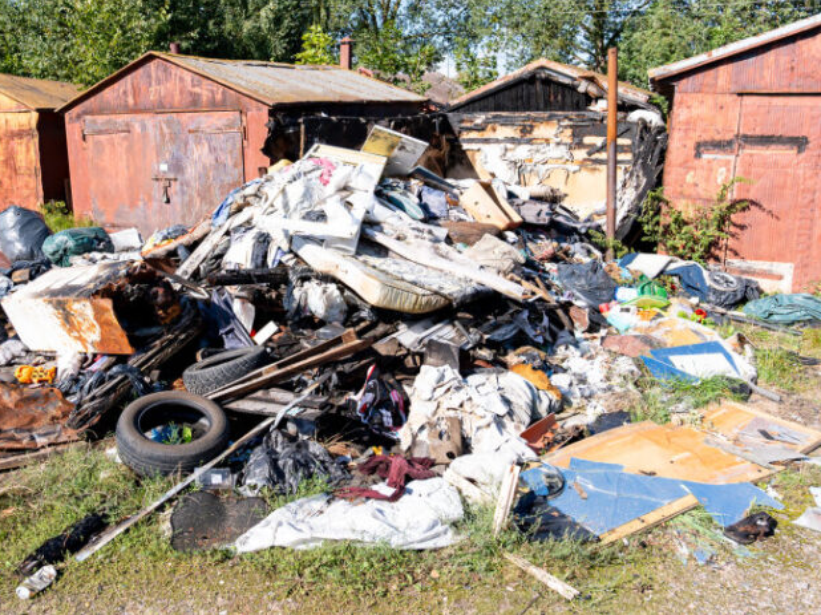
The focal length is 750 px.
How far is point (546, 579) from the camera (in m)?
3.564
